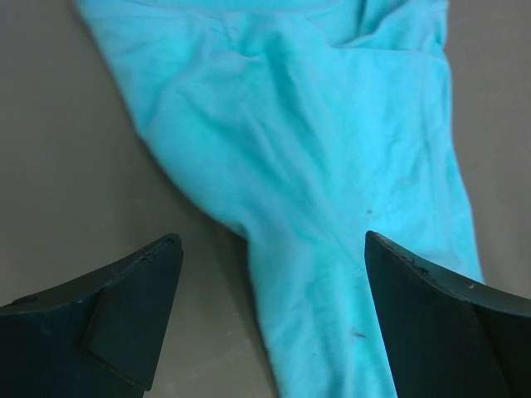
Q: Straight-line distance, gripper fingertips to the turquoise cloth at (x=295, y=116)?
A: It's 3 inches.
